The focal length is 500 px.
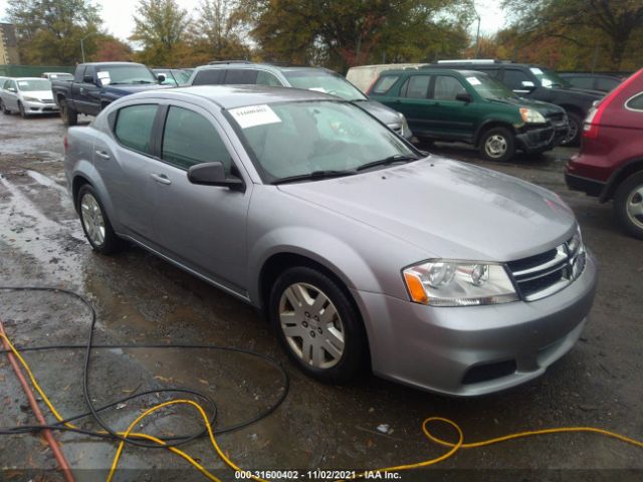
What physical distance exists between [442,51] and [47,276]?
91.4 ft

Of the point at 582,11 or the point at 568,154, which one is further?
the point at 582,11

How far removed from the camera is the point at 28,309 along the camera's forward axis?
3922 millimetres

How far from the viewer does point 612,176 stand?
5215 mm

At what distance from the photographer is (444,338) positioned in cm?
231

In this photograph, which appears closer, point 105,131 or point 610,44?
point 105,131

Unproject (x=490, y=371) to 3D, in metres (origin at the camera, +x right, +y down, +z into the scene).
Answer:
(0.82, 0.63, 2.42)

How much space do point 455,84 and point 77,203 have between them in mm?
7491

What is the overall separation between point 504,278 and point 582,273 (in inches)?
28.7

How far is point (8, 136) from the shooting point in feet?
45.6

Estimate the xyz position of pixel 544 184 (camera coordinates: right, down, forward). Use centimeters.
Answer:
(341, -87, 767)

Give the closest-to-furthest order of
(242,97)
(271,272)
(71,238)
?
1. (271,272)
2. (242,97)
3. (71,238)

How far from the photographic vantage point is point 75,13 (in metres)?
53.7

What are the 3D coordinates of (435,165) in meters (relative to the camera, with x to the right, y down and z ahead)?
(0.83, -0.55, 3.64)

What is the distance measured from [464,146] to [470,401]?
9.72 meters

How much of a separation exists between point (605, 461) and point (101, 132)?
4.51 metres

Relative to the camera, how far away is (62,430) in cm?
262

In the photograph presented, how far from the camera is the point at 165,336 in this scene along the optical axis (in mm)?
3508

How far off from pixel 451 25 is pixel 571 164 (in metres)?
25.3

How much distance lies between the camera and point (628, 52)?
76.6 feet

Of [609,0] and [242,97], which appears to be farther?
[609,0]

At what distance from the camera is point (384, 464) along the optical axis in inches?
94.0

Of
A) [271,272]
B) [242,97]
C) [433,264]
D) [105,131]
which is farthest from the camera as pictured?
[105,131]
